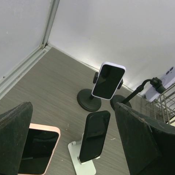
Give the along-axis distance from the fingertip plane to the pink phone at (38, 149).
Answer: 0.007 metres
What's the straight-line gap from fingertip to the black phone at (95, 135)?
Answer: 0.260 metres
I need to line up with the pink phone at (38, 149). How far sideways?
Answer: Left: 0.074 metres
